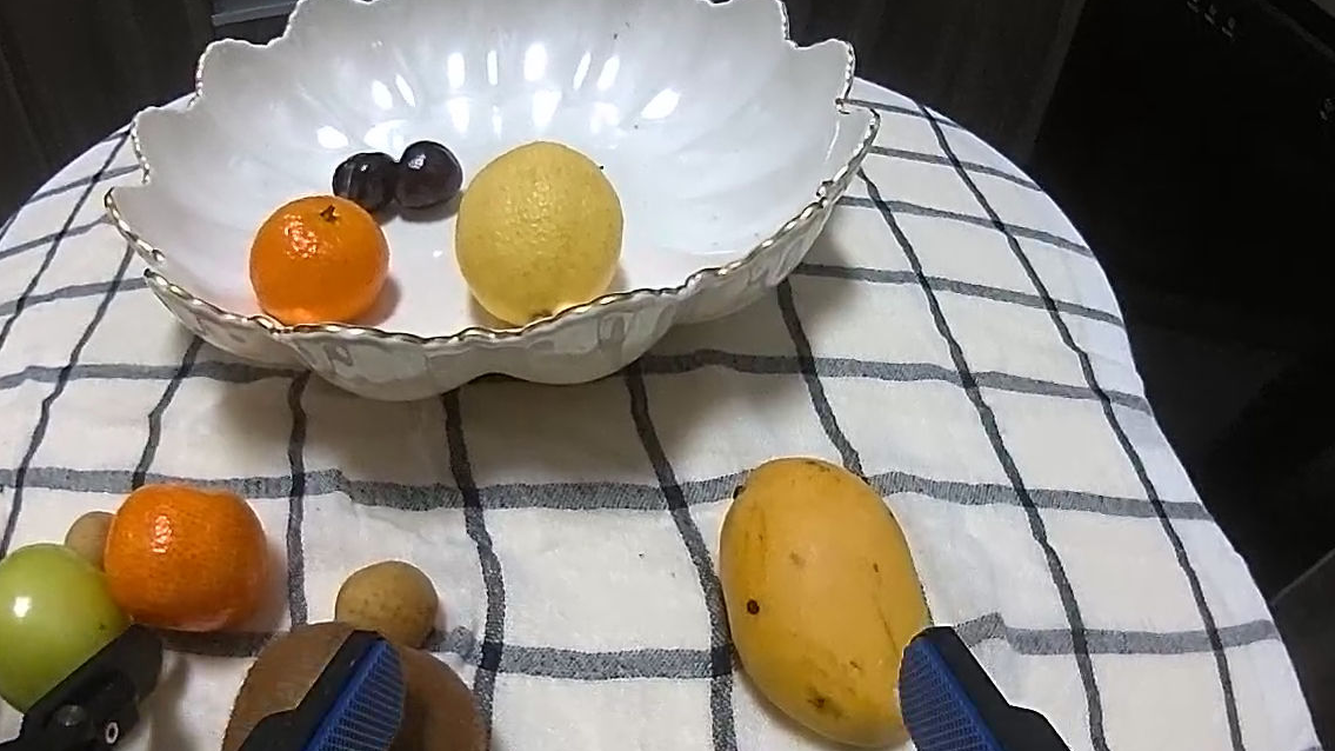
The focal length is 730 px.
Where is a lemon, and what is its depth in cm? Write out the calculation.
Pixel: (536, 224)
Endpoints: (456, 259), (618, 199)
Size in the image = √((618 − 456)² + (259 − 199)²) = 173 px
Real size ≈ 5.3 cm
Depth = focal length × real size / size in the image = 730 × 5.3 / 173 = 22.4 cm
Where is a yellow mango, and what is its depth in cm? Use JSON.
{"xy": [825, 602], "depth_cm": 15.9}
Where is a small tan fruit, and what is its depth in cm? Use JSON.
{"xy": [387, 596], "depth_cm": 16.4}
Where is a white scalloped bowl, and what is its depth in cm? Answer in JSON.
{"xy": [727, 134], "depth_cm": 29.7}
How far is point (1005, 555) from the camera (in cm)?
20.4
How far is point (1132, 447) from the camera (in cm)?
23.4
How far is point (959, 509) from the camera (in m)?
0.213
